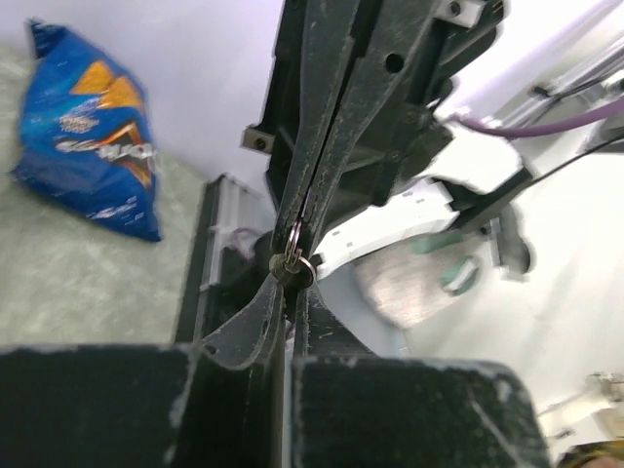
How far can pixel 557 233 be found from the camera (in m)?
1.05

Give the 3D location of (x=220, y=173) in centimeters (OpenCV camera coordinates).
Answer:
(-17.2, -12.1, 72.8)

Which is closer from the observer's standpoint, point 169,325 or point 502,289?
point 169,325

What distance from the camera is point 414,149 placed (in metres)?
0.28

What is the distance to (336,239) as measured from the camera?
0.46 meters

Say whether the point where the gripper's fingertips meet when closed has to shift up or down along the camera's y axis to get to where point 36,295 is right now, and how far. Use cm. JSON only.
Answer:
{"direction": "down", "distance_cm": 3.7}

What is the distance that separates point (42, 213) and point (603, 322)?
1.55 metres

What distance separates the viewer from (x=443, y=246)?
32.93 inches

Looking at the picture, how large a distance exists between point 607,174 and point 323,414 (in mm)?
1164

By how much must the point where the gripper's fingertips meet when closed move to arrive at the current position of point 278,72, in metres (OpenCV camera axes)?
(-0.009, -0.096, 0.031)

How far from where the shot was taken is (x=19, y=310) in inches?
13.09

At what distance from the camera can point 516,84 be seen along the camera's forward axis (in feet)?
2.26

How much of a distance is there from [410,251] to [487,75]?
0.37 metres

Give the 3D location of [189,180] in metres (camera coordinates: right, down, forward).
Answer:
(-0.204, -0.094, 0.641)

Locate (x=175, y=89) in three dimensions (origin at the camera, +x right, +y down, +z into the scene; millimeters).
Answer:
(-217, -237, 612)

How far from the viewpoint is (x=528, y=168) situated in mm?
446

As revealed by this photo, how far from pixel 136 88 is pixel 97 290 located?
1.038ft

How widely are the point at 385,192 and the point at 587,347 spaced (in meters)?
1.55

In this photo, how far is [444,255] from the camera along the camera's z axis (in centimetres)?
84.8

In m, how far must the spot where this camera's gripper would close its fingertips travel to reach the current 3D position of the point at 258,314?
0.05

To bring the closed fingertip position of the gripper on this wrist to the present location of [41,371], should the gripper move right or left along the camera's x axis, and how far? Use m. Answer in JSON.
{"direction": "left", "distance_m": 0.017}

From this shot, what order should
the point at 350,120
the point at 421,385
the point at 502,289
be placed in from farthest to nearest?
the point at 502,289 → the point at 350,120 → the point at 421,385

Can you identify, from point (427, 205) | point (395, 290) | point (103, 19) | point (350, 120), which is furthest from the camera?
point (395, 290)

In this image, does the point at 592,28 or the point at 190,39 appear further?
the point at 592,28

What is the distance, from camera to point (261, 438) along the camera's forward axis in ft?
0.21

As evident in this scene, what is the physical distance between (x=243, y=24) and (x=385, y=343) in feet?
2.18

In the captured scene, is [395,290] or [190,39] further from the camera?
[395,290]
